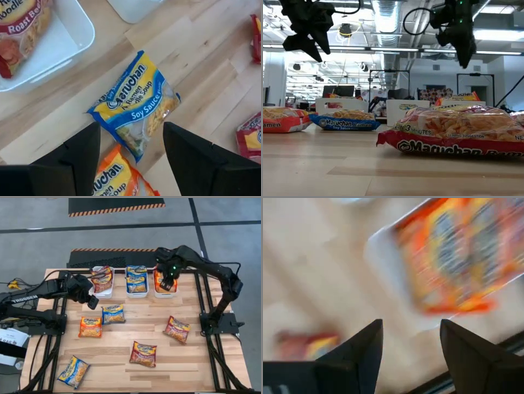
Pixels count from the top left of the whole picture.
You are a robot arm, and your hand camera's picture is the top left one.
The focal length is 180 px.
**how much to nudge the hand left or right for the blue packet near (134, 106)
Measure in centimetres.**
right by 1.7 centimetres

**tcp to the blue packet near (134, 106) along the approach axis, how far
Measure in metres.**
0.149 metres

